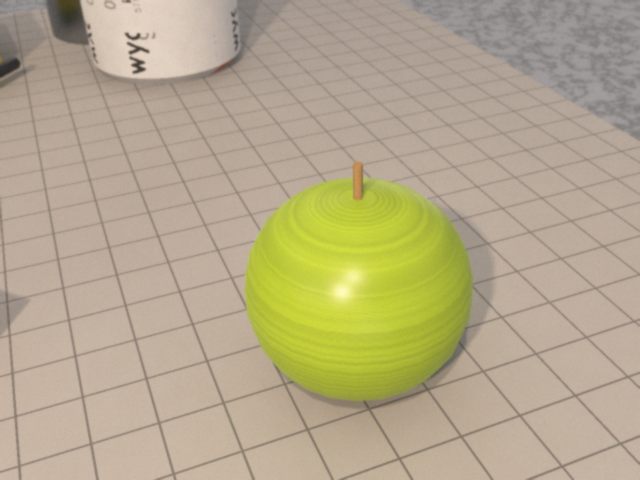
- depth from camera for the point at 53,280
- 10.4 inches
- i need the depth for the point at 421,151
- 13.3 inches
- Find the depth of the point at 255,314.
- 7.7 inches
- Estimate the real-world distance between the point at 421,151 and the point at 384,182.
- 5.6 inches
- Depth reading at the point at 384,182?
- 8.0 inches
